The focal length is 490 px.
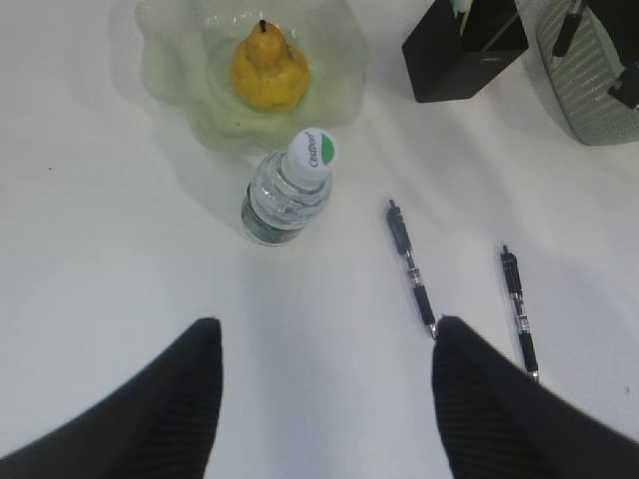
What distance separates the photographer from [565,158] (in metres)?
0.596

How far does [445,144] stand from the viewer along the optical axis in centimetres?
55.5

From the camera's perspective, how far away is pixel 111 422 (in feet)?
0.244

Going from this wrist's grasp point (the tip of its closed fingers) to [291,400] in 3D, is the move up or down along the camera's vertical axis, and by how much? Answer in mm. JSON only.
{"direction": "down", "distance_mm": 128}

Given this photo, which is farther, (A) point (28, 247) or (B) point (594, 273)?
(B) point (594, 273)

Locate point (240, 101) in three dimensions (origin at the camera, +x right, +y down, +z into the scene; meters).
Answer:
(-0.081, -0.122, 0.494)

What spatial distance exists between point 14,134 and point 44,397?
22.5cm

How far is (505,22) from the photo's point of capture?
0.500 meters

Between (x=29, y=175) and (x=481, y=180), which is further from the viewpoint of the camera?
(x=481, y=180)

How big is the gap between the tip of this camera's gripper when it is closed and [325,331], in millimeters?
352

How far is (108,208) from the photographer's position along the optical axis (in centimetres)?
44.0

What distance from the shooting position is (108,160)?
0.450 meters

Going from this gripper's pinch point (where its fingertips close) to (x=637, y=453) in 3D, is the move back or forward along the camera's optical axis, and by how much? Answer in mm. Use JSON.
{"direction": "back", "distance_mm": 52}

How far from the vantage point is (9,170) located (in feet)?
1.395

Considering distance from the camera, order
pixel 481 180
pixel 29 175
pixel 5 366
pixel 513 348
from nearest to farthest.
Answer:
pixel 5 366 → pixel 29 175 → pixel 513 348 → pixel 481 180

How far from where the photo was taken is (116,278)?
16.81 inches

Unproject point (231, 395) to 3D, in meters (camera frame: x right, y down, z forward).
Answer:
(-0.078, 0.150, 0.429)

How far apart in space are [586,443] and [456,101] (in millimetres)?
546

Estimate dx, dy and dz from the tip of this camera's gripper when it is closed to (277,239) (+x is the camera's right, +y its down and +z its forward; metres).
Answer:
(-0.041, -0.016, 0.317)

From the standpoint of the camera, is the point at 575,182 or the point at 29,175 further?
the point at 575,182

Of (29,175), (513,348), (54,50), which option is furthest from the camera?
(513,348)

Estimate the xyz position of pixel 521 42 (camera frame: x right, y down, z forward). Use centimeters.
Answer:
(20.2, -18.1, 49.7)

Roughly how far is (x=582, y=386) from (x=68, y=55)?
0.614 metres

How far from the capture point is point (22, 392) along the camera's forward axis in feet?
1.274

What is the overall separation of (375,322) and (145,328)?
213 millimetres

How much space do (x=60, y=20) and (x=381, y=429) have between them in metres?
0.489

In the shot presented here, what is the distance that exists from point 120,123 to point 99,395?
0.790ft
